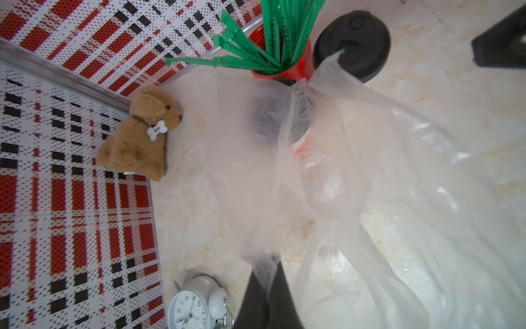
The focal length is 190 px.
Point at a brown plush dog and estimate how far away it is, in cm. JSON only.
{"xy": [136, 136], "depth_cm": 44.4}
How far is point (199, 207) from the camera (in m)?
0.464
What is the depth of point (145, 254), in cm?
51.6
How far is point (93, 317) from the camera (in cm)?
37.3
